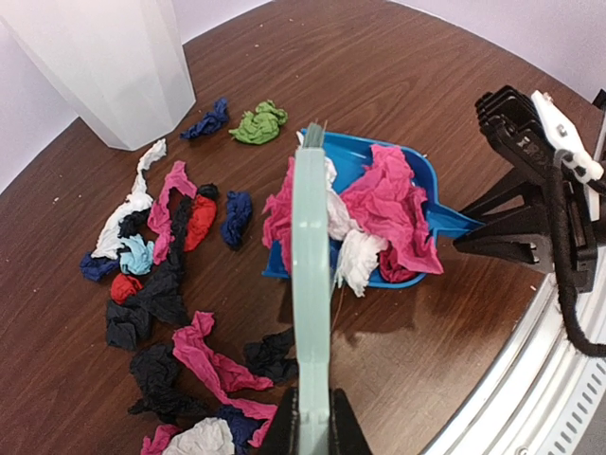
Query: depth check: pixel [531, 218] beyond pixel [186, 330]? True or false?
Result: false
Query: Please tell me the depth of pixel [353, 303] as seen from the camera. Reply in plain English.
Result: It's about 0.271 meters away.
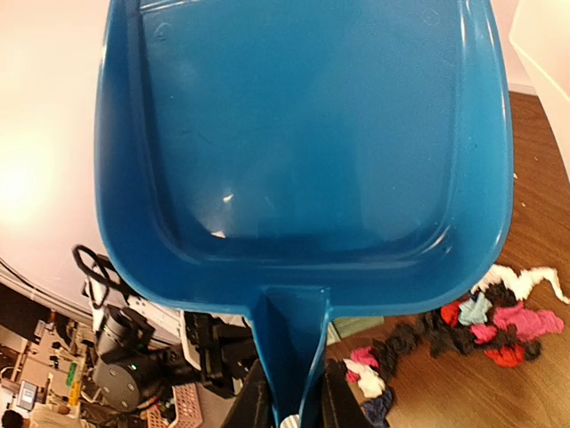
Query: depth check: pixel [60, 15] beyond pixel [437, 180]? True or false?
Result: true
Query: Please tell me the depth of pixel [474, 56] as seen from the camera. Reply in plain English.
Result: It's about 0.074 meters away.
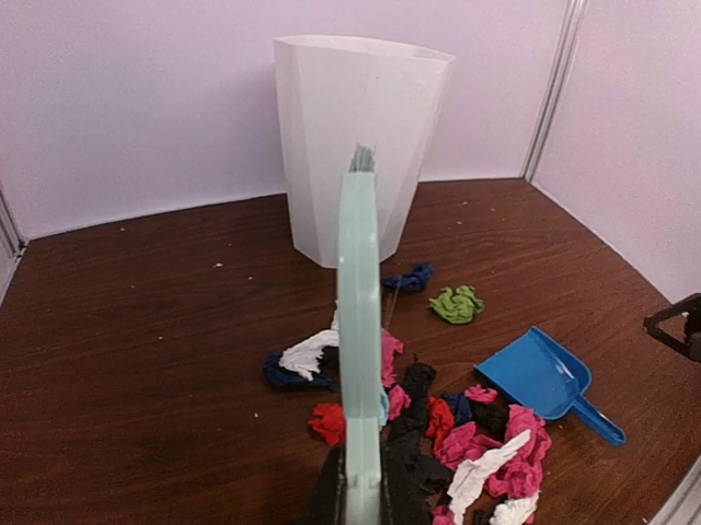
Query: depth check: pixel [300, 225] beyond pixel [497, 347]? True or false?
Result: true
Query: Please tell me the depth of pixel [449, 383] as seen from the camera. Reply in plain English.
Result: It's about 0.381 meters away.
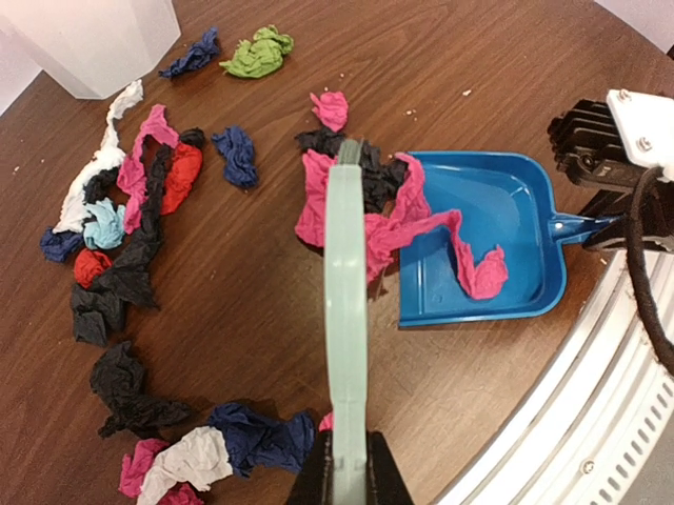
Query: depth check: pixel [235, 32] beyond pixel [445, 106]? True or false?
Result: true
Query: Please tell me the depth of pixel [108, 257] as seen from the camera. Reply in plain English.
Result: It's about 0.245 meters away.
